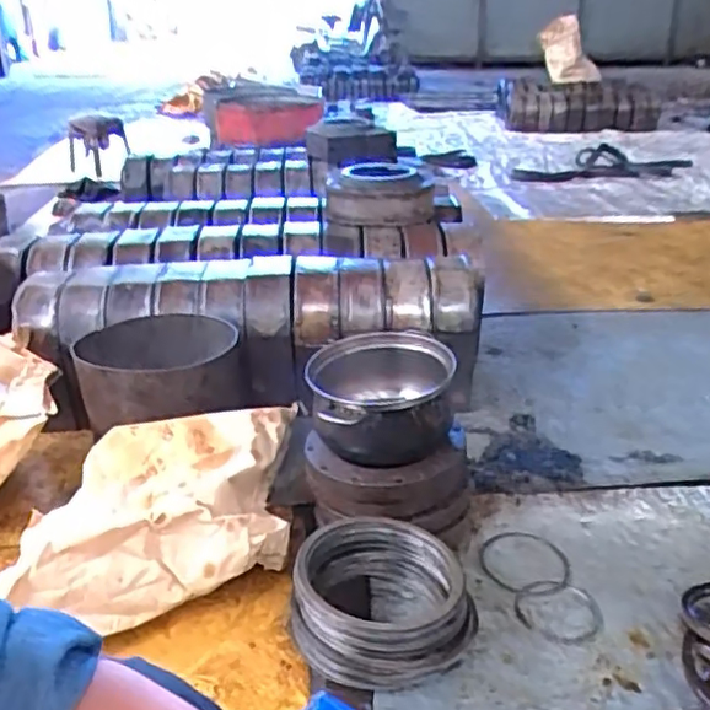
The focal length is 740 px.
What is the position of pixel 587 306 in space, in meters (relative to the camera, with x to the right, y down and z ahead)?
(0.685, -0.143, 2.192)

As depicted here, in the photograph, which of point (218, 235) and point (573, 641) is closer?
point (573, 641)

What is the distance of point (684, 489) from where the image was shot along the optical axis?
1.21 meters

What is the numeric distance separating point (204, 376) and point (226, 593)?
0.34 metres

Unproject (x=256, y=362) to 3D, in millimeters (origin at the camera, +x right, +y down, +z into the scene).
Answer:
(-191, 15, 1438)

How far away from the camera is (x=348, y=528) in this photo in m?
1.00

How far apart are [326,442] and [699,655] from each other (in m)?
0.56

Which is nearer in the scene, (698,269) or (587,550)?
(587,550)

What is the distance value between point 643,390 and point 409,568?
0.88m

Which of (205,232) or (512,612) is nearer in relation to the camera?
(512,612)

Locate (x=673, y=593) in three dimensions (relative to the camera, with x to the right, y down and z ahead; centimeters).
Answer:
(45.6, 34.2, 106.5)

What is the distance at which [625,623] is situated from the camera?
1012 mm

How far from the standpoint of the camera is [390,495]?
102.5 centimetres

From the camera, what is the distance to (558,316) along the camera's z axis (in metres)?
2.01

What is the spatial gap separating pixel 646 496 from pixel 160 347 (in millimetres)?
873

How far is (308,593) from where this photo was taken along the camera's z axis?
88.6 centimetres

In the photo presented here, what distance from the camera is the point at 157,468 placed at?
41.87 inches

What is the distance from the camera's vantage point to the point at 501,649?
0.95 metres

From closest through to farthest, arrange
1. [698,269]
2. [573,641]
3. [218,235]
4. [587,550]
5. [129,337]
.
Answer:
[573,641] < [587,550] < [129,337] < [218,235] < [698,269]

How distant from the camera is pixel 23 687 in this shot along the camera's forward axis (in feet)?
1.01

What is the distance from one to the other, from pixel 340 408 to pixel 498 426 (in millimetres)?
540

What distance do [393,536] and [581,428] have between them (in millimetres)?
692

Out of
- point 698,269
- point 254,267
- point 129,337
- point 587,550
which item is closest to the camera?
point 587,550
